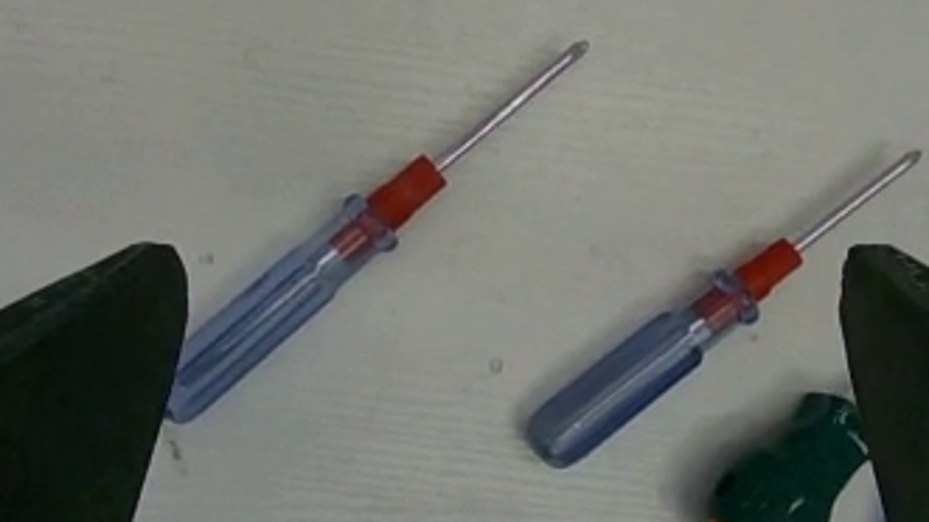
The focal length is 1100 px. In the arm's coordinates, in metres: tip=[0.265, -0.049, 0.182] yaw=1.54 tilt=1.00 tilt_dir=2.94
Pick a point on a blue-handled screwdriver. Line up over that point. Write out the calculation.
Blue-handled screwdriver: pixel (666, 349)
Spot straight below the gripper: (382, 260)
Gap right in the image ≈ 0.085 m
Gap up in the image ≈ -0.027 m
Image right, in the arm's axes = (cos(yaw), sin(yaw)) = (cos(1.54), sin(1.54)) = (0.031, 1.000)
Image up, in the arm's axes = (-sin(yaw), cos(yaw)) = (-1.000, 0.031)
Move = gap right · image right + gap up · image up = 0.085 · (0.031, 1.000) + (-0.027) · (-1.000, 0.031) = (0.030, 0.084) m
New position = tip + move = (0.265, -0.049) + (0.030, 0.084) = (0.295, 0.035) m
Length of the move = √(0.030² + 0.084²) = 0.089 m
Lined up before moving (within 0.02 m)? 0.089 ≥ 0.02, so no
